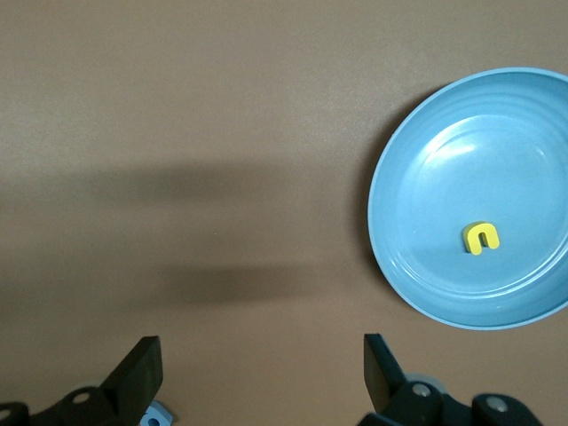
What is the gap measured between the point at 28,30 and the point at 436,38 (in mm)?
301

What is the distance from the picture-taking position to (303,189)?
10.79 inches

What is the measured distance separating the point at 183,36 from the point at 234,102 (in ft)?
0.196

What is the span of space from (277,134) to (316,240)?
0.090m

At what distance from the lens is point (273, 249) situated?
28.4 centimetres

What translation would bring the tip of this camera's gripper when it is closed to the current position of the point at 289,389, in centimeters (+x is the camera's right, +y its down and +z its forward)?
(1.4, 9.9, 14.6)

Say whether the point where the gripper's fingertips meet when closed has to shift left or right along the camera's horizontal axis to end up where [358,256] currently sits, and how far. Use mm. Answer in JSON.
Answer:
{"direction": "right", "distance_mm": 71}

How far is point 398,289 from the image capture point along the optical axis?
0.263 metres

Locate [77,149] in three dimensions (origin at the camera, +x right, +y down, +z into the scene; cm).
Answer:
(-16.4, -5.1, 26.8)

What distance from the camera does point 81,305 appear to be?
294 millimetres

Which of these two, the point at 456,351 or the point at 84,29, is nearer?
the point at 84,29

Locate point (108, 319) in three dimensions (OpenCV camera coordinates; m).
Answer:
(-0.154, 0.092, 0.296)

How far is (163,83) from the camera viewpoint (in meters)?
0.259

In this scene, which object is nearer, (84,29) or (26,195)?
(84,29)

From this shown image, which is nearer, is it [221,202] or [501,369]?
[221,202]

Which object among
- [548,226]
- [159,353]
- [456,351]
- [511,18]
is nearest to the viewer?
[159,353]

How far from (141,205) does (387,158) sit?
19.5cm

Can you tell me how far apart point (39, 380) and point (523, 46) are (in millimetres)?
488

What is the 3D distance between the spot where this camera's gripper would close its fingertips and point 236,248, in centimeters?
12.8

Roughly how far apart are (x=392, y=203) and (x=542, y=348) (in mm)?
195

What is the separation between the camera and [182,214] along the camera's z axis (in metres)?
0.278

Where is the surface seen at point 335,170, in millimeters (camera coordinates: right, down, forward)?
(39, -34, 271)

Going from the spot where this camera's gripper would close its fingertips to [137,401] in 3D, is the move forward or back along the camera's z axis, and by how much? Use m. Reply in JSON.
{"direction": "back", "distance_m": 0.040}

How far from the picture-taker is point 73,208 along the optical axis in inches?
10.92

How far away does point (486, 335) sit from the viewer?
0.981 feet

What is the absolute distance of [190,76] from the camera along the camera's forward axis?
258 millimetres

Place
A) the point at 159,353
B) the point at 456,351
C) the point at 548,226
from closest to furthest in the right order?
the point at 159,353 < the point at 548,226 < the point at 456,351
